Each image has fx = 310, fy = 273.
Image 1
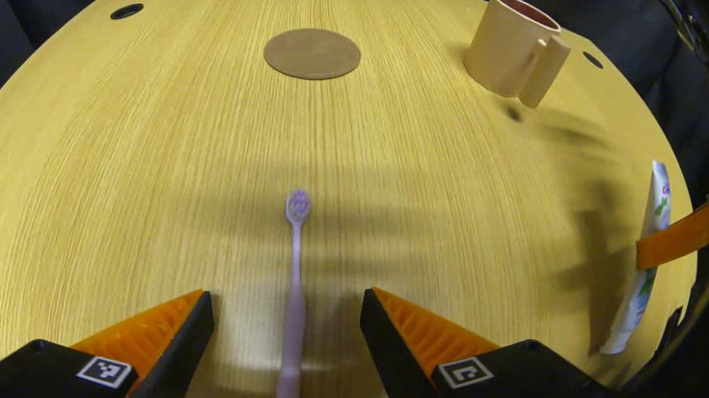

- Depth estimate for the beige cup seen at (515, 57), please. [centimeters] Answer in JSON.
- {"value_cm": 19.1}
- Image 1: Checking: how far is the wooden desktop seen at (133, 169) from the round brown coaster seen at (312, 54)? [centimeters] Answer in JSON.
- {"value_cm": 16.1}
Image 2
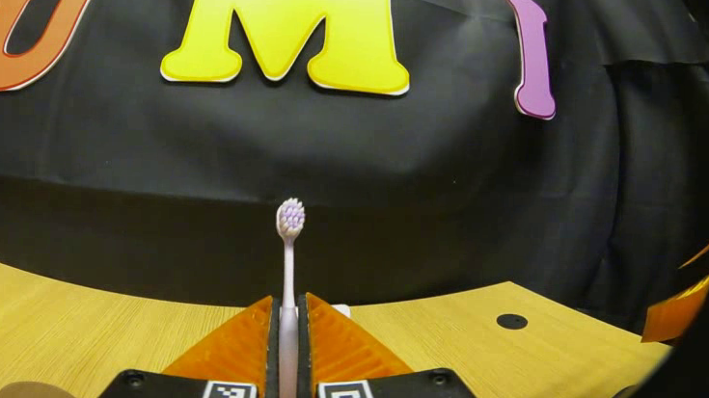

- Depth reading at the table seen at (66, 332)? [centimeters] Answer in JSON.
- {"value_cm": 19.1}
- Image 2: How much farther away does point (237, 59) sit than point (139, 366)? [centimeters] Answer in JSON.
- {"value_cm": 14.3}
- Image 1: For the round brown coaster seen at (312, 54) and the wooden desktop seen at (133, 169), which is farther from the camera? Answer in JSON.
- {"value": "round brown coaster"}
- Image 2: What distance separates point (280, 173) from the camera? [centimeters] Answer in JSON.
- {"value_cm": 38.1}
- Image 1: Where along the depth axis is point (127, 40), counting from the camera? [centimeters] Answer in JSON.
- {"value_cm": 19.2}
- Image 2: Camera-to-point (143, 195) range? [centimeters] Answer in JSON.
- {"value_cm": 32.2}
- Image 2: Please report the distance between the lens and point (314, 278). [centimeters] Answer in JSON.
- {"value_cm": 42.9}
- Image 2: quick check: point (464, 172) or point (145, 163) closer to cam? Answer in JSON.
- {"value": "point (145, 163)"}
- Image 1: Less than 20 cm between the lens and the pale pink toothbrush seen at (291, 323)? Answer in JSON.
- {"value": true}
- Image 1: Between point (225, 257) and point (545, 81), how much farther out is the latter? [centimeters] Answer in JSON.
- {"value_cm": 4.3}
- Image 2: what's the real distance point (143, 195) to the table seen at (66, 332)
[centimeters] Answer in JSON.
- {"value_cm": 23.1}
